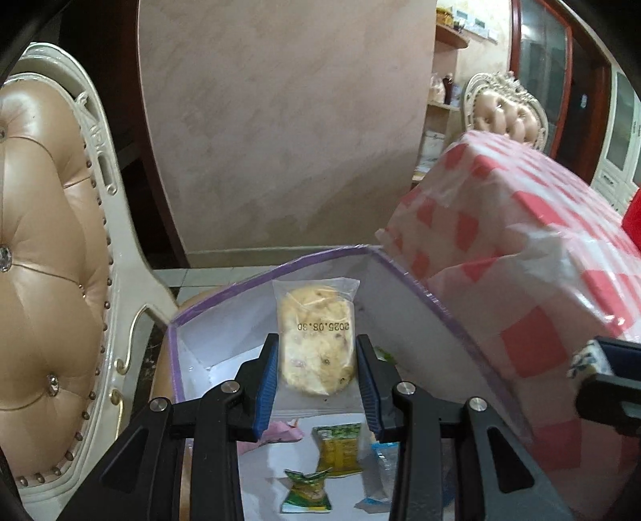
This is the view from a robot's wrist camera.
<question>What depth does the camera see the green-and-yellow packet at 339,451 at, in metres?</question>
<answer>0.21 metres.</answer>
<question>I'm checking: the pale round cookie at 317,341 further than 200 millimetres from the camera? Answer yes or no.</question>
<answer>No.</answer>
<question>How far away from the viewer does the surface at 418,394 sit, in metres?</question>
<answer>0.07 metres.</answer>
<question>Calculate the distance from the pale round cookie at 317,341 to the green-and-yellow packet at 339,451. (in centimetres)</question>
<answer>18 centimetres.</answer>
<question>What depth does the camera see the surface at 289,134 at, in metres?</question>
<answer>0.75 metres.</answer>
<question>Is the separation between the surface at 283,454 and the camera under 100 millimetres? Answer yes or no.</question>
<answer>No.</answer>
